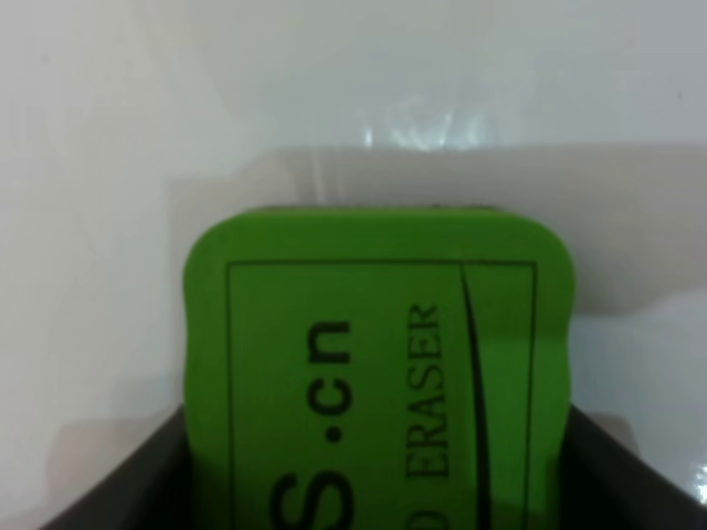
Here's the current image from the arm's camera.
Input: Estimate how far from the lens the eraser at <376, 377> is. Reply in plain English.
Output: In camera coordinates, the eraser at <376, 377> has a depth of 3.8 in.
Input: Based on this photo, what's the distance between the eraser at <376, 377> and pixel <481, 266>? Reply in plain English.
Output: As the crow flies, the eraser at <376, 377> to pixel <481, 266> is 0.9 in.
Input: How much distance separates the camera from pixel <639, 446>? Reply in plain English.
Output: In this image, the depth of pixel <639, 446> is roughly 5.1 in.
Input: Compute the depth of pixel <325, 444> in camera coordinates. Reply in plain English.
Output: From where the picture was taken, pixel <325, 444> is about 3.8 in away.
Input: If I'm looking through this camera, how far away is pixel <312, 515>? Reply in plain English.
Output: The z-distance from the camera to pixel <312, 515> is 3.9 in.
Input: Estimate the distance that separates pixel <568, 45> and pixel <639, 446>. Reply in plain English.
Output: The distance separating pixel <568, 45> and pixel <639, 446> is roughly 3.0 in.
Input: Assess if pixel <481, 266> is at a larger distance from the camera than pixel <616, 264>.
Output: No.
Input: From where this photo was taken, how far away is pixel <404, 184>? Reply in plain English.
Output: The image puts pixel <404, 184> at a depth of 4.8 in.
